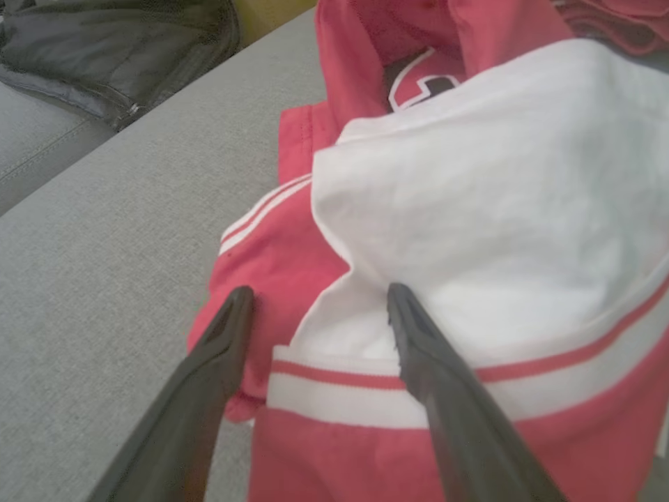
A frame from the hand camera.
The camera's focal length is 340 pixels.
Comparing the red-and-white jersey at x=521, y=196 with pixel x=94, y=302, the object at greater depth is pixel x=94, y=302.
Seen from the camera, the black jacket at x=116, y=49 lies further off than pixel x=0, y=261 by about 16.0 centimeters.
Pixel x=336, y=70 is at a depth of 13.1 centimeters.
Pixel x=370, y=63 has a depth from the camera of 13.8 centimeters.
